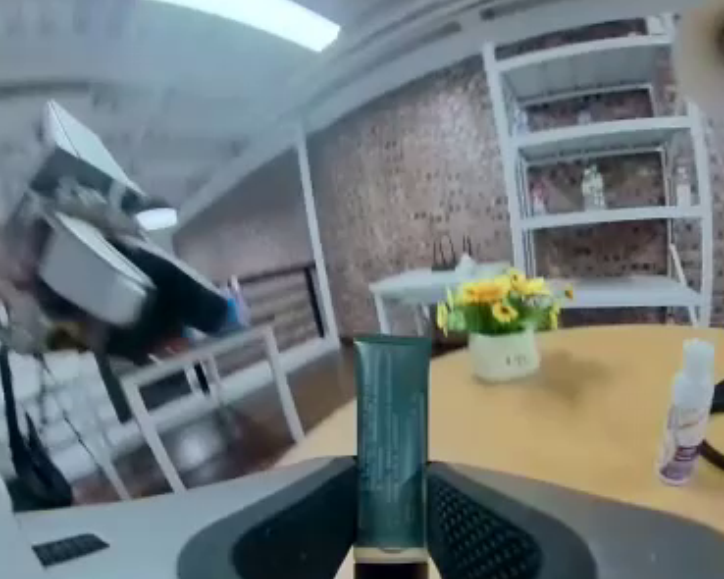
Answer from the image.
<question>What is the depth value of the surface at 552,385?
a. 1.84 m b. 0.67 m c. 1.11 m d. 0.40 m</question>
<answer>d.</answer>
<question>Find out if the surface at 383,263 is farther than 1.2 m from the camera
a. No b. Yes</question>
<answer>b.</answer>
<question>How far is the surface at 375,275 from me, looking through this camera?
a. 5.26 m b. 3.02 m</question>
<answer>b.</answer>
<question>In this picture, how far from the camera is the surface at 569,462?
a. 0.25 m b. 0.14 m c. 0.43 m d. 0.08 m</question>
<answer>a.</answer>
